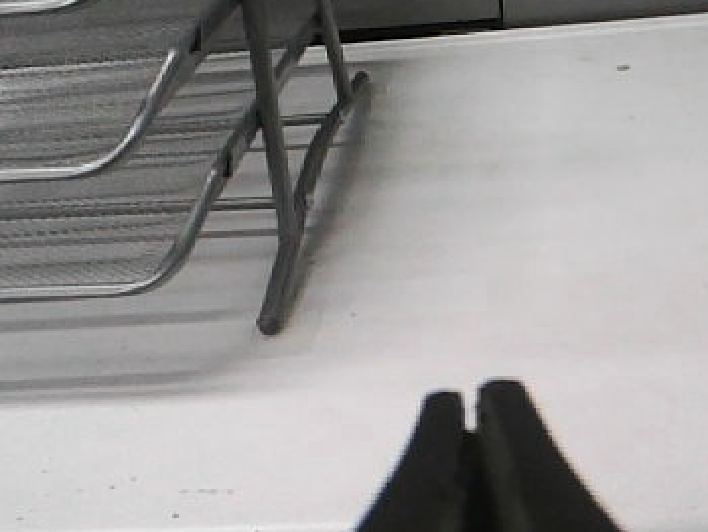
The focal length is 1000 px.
does point <315, 455> sit further than 16 centimeters away from the lens
=> Yes
does point <700, 147> sit further than 25 centimeters away from the lens
=> Yes
does point <282, 508> sit further than 80 centimeters away from the lens
=> No
does point <309, 390> sit further than 59 centimeters away from the lens
=> No
does point <589, 269> sit further than 20 centimeters away from the lens
=> Yes
does point <575, 78> sit further than 87 centimeters away from the lens
=> No
In this picture, how far from the camera is point <179, 293> (centimetres)? Number only.
=> 49.4
